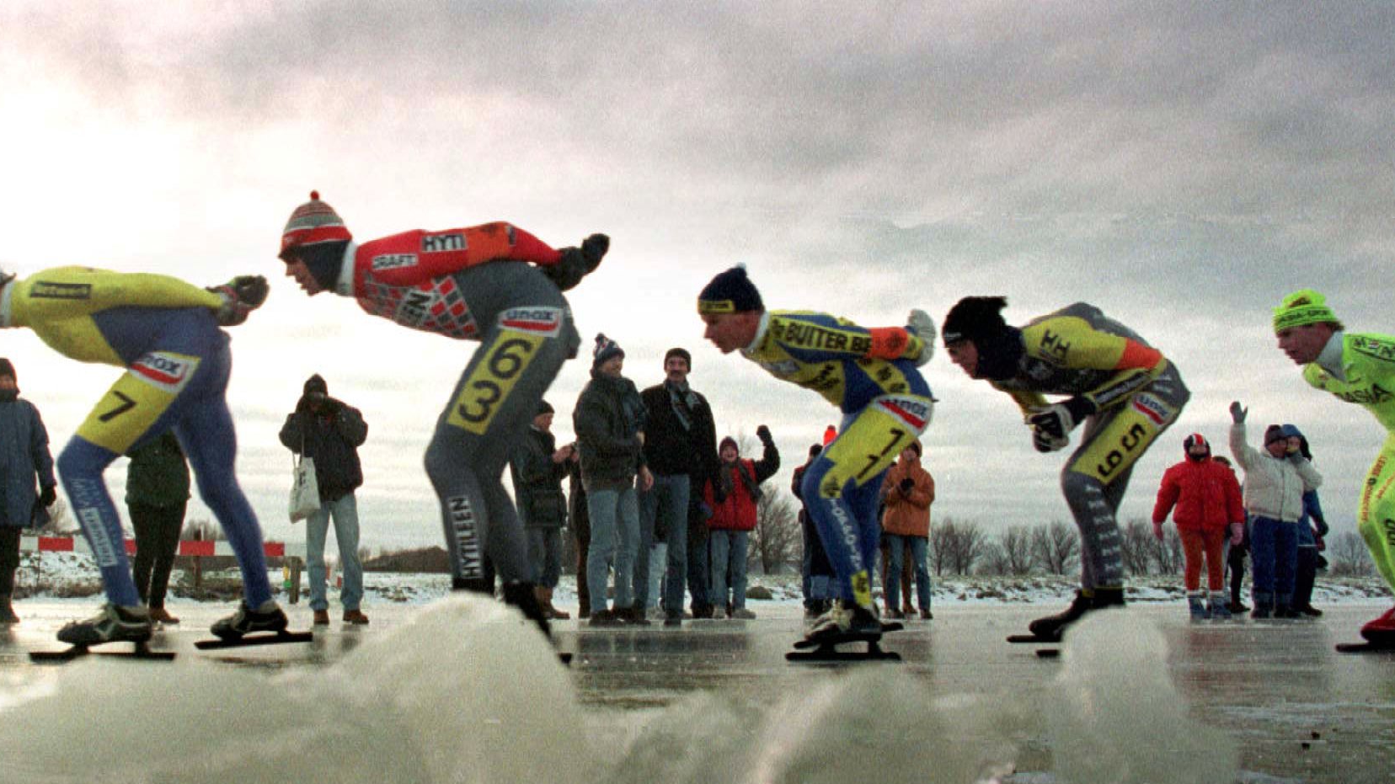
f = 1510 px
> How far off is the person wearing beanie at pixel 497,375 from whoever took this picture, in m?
Roughly 4.648 m from the viewpoint.
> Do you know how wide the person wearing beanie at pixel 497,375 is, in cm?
84.5 cm wide.
